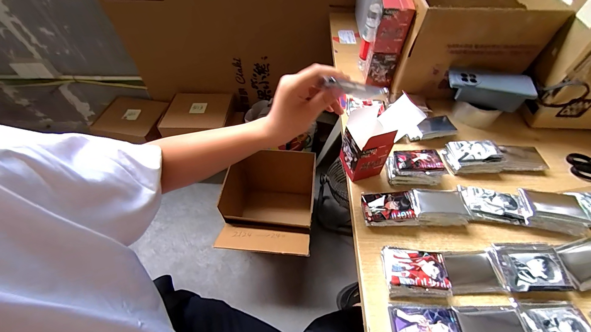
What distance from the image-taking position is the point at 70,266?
24.3cm

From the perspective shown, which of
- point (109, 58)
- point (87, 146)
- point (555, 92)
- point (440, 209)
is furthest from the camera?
point (109, 58)

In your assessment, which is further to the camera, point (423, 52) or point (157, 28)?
point (157, 28)

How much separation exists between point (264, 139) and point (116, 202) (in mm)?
213

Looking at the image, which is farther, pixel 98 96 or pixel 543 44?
pixel 98 96

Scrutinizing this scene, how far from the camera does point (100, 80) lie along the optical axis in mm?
1154

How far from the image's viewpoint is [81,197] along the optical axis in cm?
25.9

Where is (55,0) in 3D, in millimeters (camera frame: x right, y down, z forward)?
(-858, -594, 890)

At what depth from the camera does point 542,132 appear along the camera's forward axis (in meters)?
0.575

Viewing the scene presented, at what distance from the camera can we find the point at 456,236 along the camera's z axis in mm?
434

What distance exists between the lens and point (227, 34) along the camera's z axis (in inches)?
39.42

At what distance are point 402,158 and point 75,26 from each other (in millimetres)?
1282

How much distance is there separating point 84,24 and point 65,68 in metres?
0.309

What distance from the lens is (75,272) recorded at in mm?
249

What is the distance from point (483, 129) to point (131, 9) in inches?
44.86

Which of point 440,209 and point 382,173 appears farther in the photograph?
point 382,173

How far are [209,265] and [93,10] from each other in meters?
1.080

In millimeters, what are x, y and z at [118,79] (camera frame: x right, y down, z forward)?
(-818, -401, 1151)

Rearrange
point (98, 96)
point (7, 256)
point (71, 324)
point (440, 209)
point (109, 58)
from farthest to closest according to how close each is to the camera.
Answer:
point (98, 96), point (109, 58), point (440, 209), point (71, 324), point (7, 256)

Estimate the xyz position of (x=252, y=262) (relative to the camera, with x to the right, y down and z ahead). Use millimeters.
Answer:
(-190, 427, 1097)

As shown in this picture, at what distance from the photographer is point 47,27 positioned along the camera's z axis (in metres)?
0.987

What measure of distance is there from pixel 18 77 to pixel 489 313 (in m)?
1.871

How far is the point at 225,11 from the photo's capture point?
918 millimetres
